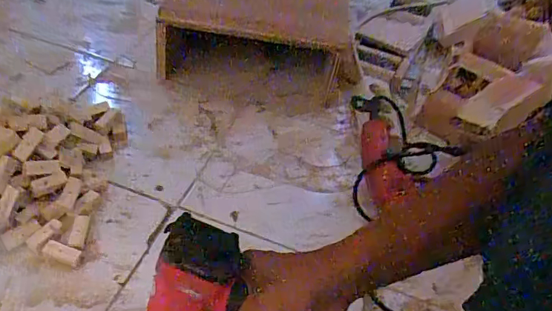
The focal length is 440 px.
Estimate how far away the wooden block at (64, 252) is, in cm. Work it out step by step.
Edges: (42, 246), (80, 261)
True span ≈ 5.7 cm
Apparent span = √((80 − 42)² + (261 − 246)²) = 41 px
Distance = focal length × true span / apparent span = 440 × 5.7 / 41 = 61.2 cm
